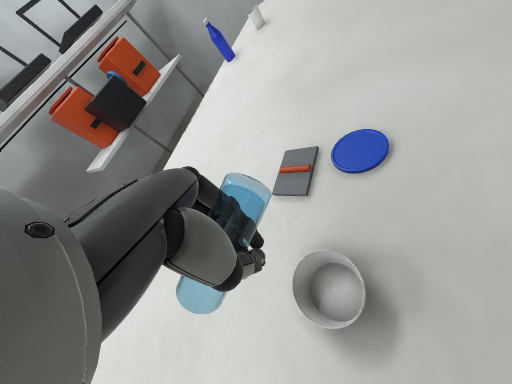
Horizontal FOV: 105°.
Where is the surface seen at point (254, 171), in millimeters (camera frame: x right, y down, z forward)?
(-4, -58, 557)

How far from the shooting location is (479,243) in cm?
24.3

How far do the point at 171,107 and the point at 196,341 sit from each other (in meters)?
3.81

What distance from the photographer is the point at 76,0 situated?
2.50 m

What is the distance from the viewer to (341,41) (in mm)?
619

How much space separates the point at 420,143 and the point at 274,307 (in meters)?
0.38

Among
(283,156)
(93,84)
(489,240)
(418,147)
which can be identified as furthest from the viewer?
(93,84)

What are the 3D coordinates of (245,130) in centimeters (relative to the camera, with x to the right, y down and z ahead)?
(-3.7, -21.7, 69.4)

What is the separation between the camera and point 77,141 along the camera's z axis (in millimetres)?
2520

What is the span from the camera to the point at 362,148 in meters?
0.39

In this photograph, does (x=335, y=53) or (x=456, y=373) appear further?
(x=335, y=53)

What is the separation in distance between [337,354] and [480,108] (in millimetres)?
434

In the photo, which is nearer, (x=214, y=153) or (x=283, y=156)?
(x=283, y=156)

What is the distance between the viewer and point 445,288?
242 millimetres

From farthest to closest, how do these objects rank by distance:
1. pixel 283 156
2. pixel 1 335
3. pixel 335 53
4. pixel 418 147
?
1. pixel 335 53
2. pixel 283 156
3. pixel 418 147
4. pixel 1 335

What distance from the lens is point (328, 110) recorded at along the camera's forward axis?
50.5 cm

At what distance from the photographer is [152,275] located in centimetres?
6.0

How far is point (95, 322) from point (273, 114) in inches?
26.33

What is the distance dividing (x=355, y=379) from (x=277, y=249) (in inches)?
8.23

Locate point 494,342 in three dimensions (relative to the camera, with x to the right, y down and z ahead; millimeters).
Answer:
(247, 156, 204)

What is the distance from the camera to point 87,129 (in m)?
1.80

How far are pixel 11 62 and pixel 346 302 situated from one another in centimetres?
364.7
